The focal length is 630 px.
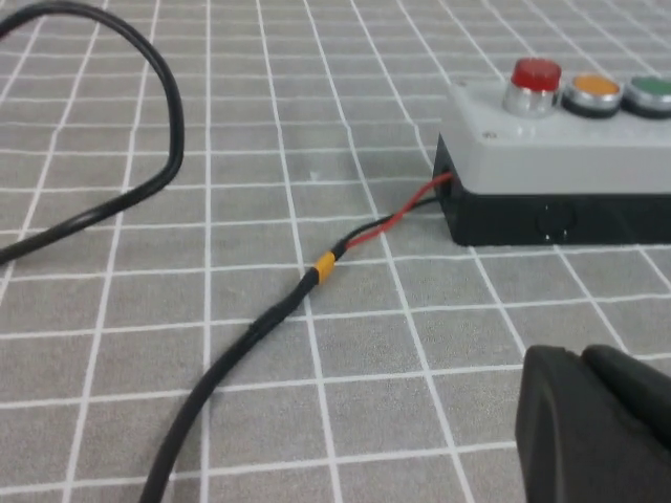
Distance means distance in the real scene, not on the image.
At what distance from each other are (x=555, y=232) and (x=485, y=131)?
0.07 meters

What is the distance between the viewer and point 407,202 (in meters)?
0.38

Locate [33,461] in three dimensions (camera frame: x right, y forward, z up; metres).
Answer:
(-0.110, 0.240, -0.076)

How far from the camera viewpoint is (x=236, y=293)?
1.035 feet

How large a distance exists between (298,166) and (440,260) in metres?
0.12

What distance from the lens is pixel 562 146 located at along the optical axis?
31.6 cm

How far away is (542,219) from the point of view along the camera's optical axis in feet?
1.13

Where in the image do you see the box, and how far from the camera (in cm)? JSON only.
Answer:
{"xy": [556, 157], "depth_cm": 32.0}

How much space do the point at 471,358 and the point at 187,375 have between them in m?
0.13

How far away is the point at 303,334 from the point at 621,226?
189mm

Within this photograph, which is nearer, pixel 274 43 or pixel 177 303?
pixel 177 303

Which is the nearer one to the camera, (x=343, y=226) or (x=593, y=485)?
(x=593, y=485)

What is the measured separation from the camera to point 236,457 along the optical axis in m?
0.25

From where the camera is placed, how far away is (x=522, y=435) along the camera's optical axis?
0.12 m

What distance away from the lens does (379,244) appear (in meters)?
0.35

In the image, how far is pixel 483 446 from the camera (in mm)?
254

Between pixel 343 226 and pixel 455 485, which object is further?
pixel 343 226

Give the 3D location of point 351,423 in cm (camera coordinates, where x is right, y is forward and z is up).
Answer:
(0.9, 25.9, -6.7)
